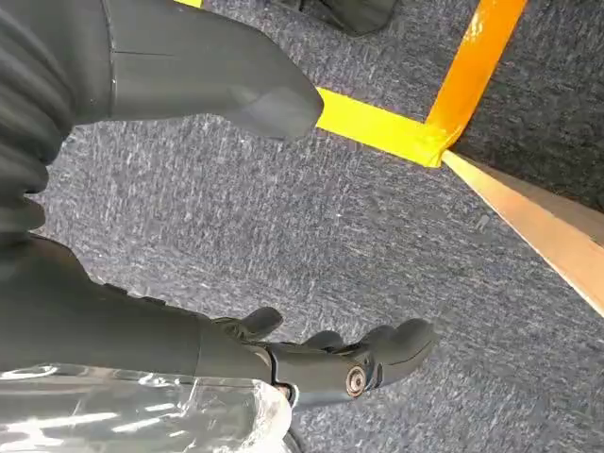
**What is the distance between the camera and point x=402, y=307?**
26.2 inches

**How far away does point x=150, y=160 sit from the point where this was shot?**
28.0 inches

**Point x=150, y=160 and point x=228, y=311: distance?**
11.7 inches

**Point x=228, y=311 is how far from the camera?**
29.6 inches

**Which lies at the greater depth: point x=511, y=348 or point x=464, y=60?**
Point x=511, y=348

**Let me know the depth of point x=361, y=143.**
24.2 inches

